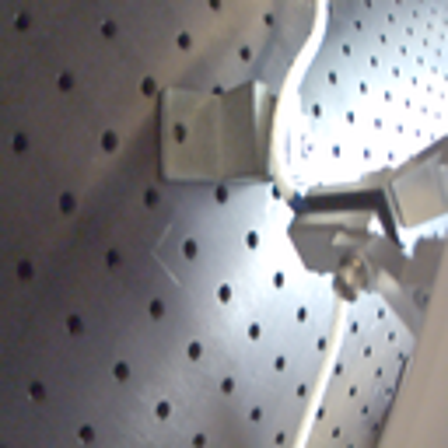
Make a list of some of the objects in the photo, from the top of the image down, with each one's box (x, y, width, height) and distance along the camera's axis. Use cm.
- perforated metal panel: [0, 0, 448, 448]; 14.1 cm
- white cable: [270, 0, 59, 203]; 14.4 cm
- metal bracket: [161, 80, 112, 102]; 15.4 cm

